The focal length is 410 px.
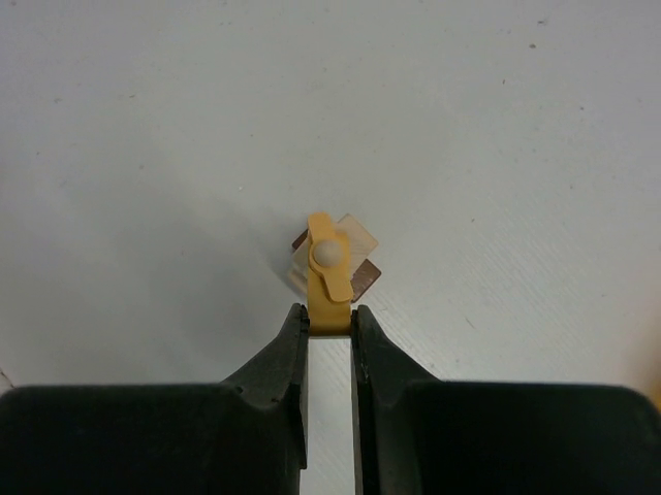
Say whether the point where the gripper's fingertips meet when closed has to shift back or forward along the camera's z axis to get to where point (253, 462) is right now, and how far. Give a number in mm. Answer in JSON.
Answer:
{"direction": "back", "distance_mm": 96}

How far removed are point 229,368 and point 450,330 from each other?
0.540ft

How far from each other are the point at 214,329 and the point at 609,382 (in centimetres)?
30.3

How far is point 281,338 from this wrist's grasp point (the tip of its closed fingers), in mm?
41

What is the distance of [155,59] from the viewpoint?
0.322m

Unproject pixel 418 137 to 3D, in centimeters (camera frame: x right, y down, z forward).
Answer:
(6.8, -9.2, 33.0)

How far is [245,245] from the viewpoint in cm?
30.3

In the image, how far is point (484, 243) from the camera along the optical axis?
320 millimetres

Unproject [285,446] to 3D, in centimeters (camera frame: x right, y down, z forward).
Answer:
(-0.7, 2.9, 6.1)

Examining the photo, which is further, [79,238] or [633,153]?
[633,153]

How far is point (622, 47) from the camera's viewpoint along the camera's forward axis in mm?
363

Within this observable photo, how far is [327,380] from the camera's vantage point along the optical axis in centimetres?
29.2

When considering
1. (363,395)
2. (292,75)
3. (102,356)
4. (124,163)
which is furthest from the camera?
(292,75)

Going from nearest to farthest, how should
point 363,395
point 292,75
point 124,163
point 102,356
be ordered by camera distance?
1. point 363,395
2. point 102,356
3. point 124,163
4. point 292,75

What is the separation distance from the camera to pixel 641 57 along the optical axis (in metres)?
0.363

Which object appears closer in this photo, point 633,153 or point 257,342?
point 257,342

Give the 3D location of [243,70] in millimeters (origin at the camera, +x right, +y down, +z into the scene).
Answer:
(-75, -145, 327)

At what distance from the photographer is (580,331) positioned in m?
0.315

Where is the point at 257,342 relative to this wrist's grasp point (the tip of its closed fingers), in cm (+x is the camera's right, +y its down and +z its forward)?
(-5.4, 4.3, 14.3)

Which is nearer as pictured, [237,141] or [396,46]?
[237,141]

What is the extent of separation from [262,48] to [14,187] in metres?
0.216

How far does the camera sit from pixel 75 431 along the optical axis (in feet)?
0.105

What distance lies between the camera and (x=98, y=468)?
0.030m

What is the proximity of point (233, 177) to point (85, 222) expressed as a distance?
0.113 m

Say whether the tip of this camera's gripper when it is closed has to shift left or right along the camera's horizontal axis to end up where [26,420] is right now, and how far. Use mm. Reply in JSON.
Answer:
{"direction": "left", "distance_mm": 23}

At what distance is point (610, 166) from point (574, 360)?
0.167 m

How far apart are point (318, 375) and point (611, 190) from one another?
0.939ft
